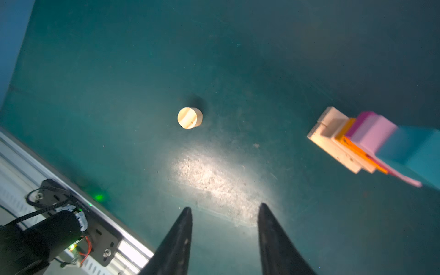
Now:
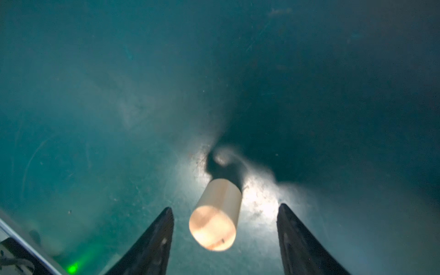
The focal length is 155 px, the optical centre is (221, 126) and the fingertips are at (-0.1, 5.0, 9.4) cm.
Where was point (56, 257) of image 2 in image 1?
[86, 190]
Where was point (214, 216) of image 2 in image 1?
[189, 110]
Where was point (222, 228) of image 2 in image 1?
[192, 114]
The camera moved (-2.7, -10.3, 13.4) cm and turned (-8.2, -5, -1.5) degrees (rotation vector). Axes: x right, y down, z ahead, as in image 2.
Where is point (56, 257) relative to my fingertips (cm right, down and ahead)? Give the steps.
Match in image 1: (86, 190)
Lens distortion: small
Without the rotation = (86, 190) rotated by (8.2, 5, 1.5) degrees = (112, 159)
Disparity in y = 159 - 257 = -98 px
Pixels from centre = 159 - 126 = 33 px
Depth = (focal length * move down - pixels from centre * move ahead) / disparity = (155 * (-10.3) - 33 * 13.4) / (-98) = (-1596.5 - 442.2) / (-98) = -2038.7 / (-98) = 20.8 cm
Right of the camera: about -22.2 cm
Down from the camera: about 16.5 cm
Offset = (right, down, depth) - fingertips = (-22.2, 16.5, 20.8) - (-0.1, 5.0, 9.4) = (-22.1, 11.5, 11.4) cm
Would closing now pinch that exact spot? no
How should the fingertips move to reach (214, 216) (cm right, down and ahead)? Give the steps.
Match in image 1: (189, 110)
Lens distortion: small
Without the rotation = (189, 110) rotated by (8.2, 5, 1.5) degrees = (203, 87)
Disparity in y = 87 - 216 = -129 px
Pixels from centre = 87 - 126 = -39 px
Depth = (focal length * move down - pixels from centre * move ahead) / disparity = (155 * (-10.3) - (-39) * 13.4) / (-129) = (-1596.5 - (-522.6)) / (-129) = -1073.9 / (-129) = 8.3 cm
Right of the camera: about -0.4 cm
Down from the camera: about 4.5 cm
Offset = (right, down, depth) - fingertips = (-0.4, 4.5, 8.3) - (-0.1, 5.0, 9.4) = (-0.3, -0.5, -1.1) cm
Would closing now pinch that exact spot? yes
